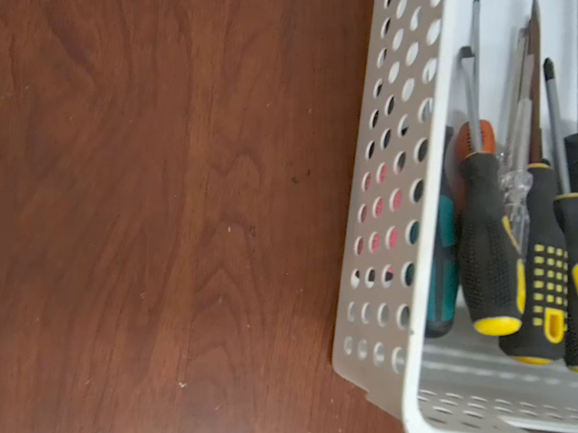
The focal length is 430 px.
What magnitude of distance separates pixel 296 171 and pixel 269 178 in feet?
0.050

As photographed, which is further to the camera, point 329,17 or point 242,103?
point 329,17

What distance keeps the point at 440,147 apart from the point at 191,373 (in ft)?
0.467

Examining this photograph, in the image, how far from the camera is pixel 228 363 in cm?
20.7

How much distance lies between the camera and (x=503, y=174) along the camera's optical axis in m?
0.236

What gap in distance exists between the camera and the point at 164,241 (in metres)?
0.206

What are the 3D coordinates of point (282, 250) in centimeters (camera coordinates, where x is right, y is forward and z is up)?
(-0.4, 22.4, -1.7)

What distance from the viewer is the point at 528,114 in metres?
0.265

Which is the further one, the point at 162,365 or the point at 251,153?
the point at 251,153

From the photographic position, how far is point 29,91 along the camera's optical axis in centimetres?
19.8

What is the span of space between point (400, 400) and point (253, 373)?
8.6 cm

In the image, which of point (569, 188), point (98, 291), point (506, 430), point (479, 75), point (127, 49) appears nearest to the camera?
point (506, 430)

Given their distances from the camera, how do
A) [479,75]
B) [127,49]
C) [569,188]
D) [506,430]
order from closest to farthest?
[506,430] → [127,49] → [569,188] → [479,75]

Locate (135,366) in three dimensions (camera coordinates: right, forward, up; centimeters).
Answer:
(-7.3, 19.4, -6.6)

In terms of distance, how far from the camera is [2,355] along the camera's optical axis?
0.178m

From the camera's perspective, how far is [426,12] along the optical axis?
7.37 inches

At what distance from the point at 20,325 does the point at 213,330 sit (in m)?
0.088

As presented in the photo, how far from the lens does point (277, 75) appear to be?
0.236 m

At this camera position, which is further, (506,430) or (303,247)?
(303,247)

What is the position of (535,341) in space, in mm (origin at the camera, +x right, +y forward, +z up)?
(114, 210, -56)

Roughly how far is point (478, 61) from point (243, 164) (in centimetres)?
14.8

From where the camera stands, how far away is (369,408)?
225mm

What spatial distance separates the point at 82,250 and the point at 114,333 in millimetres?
39
